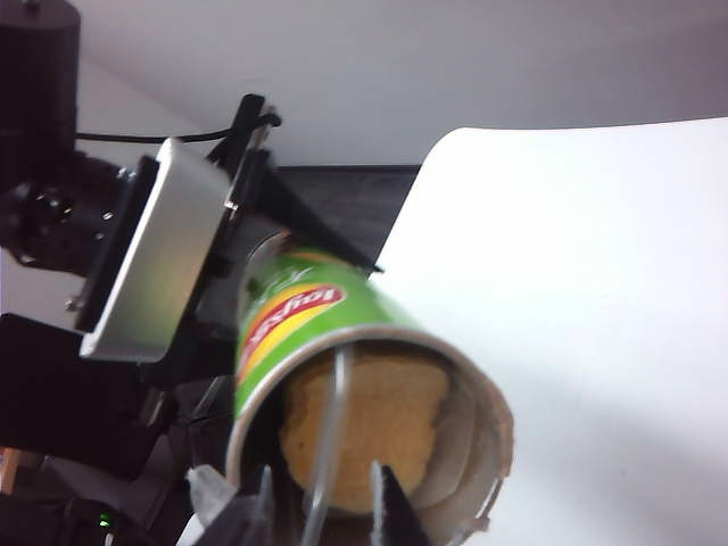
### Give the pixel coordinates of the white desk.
<592, 319>

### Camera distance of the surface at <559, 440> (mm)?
376 mm

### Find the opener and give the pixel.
Can't see any opener

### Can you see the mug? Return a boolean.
False

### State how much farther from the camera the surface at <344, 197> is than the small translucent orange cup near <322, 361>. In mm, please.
Not in the image

